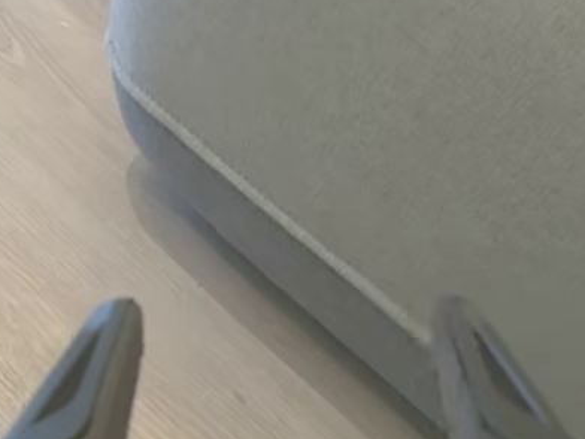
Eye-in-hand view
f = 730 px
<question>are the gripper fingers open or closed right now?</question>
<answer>The fingers are open, with a wide gap between them.</answer>
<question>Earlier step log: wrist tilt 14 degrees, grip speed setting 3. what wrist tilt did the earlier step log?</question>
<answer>14 degrees</answer>
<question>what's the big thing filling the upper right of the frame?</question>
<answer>It's a grey fabric-covered padded piece, probably a cushion or part of a seat.</answer>
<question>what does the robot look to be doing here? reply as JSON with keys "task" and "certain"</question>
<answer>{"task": "unclear, gripper is open near a piped edge of a grey padded item", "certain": false}</answer>
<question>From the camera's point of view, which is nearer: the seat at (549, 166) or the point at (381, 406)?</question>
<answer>the seat at (549, 166)</answer>
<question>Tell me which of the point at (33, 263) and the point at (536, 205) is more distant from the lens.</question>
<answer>the point at (33, 263)</answer>
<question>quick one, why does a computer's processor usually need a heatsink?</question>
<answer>It draws heat away from the chip so it doesn't overheat and slow down or shut off.</answer>
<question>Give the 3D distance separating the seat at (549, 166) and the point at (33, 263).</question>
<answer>about 36.7cm</answer>
